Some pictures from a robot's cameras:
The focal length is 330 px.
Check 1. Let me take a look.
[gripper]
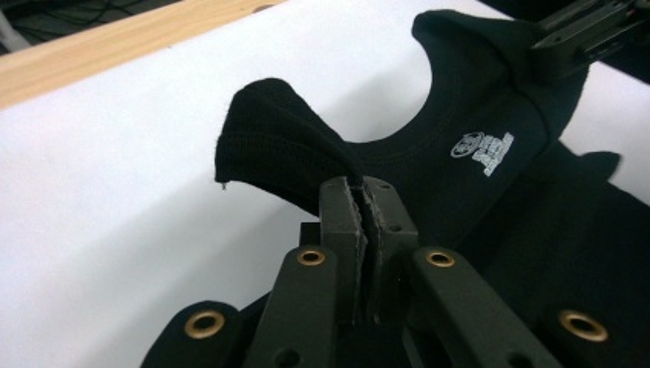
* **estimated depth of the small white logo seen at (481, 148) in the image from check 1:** 143 mm
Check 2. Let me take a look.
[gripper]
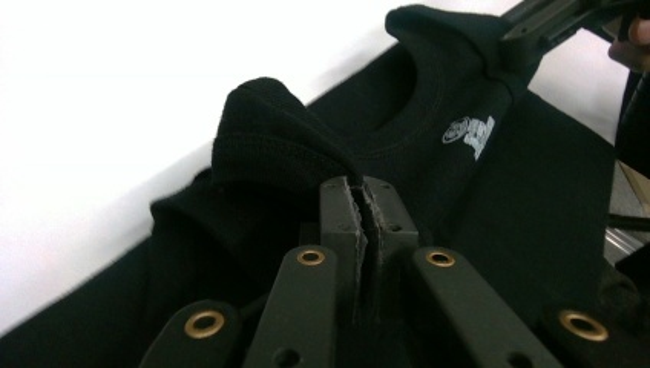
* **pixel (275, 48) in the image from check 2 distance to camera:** 241 mm
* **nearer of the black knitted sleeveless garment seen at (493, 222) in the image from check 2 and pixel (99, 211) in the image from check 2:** pixel (99, 211) in the image from check 2
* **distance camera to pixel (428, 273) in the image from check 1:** 67 mm
